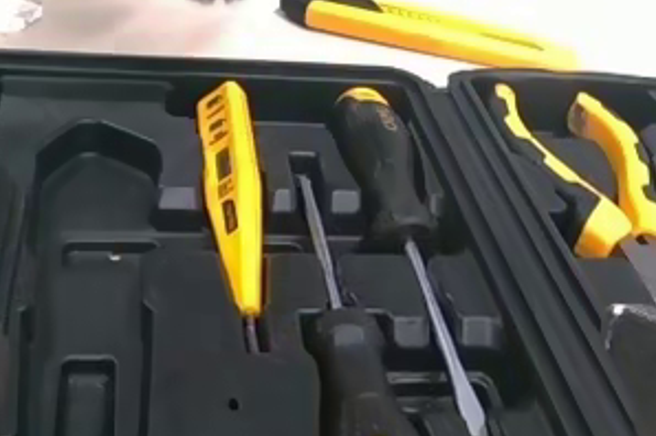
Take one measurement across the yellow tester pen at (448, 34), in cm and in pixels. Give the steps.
True span ≈ 14.5 cm
Endpoints: (282, 0), (577, 62)
Apparent span = sqrt((577 - 282)^2 + (62 - 0)^2) = 301 px
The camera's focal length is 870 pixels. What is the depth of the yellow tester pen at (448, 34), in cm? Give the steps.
Distance = focal length * true span / apparent span = 870 * 14.5 / 301 = 41.9 cm
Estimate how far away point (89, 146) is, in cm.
30.0
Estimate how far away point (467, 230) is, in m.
0.261
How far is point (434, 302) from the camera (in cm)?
24.1
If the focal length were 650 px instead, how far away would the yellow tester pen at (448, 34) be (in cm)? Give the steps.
Distance = focal length * true span / apparent span = 650 * 14.5 / 301 = 31.3 cm
